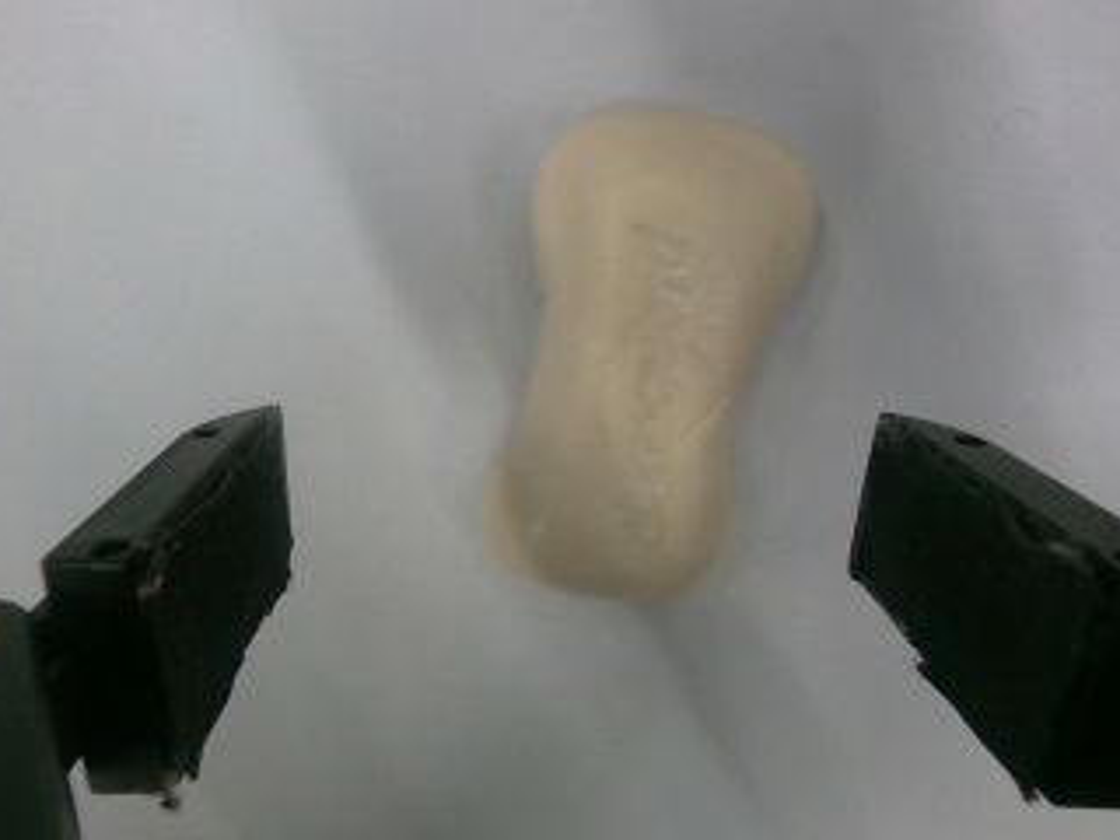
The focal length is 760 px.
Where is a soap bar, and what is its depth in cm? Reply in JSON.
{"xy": [673, 197], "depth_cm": 12.6}
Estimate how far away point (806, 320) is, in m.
0.165
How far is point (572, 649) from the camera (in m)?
0.188
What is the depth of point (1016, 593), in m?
0.073
